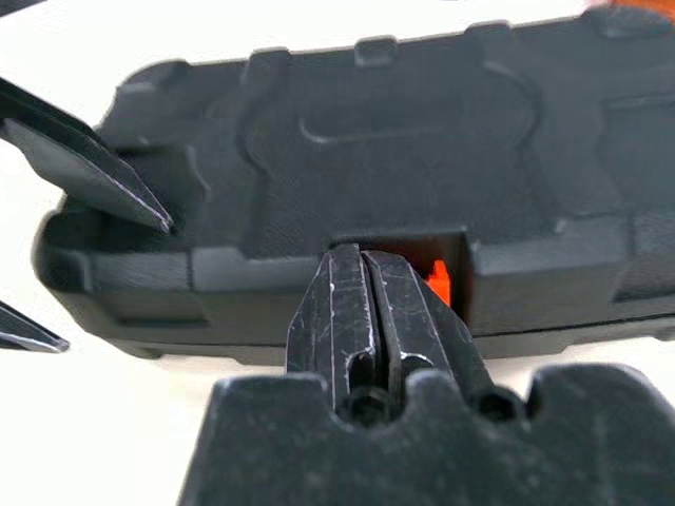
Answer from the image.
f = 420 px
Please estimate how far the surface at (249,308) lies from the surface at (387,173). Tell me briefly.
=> That's roughly 0.058 m.
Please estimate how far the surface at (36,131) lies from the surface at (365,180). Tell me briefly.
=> That's roughly 0.098 m.
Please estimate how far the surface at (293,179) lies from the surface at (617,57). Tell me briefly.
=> That's roughly 0.128 m.
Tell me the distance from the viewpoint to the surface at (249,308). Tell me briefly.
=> I'd say 0.120 m.
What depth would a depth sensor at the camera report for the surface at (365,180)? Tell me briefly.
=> The surface at (365,180) sits about 0.127 m away.
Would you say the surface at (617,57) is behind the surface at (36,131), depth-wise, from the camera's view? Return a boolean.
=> true
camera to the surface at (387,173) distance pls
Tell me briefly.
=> Somewhere near 0.127 m.
